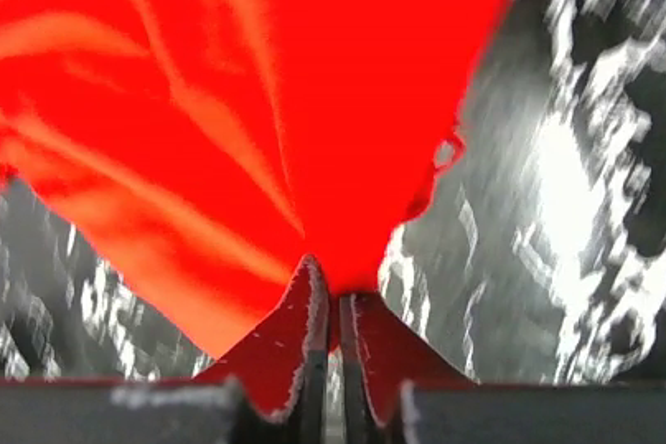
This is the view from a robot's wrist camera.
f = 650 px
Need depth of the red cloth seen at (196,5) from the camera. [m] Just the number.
0.335
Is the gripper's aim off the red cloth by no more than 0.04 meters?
No
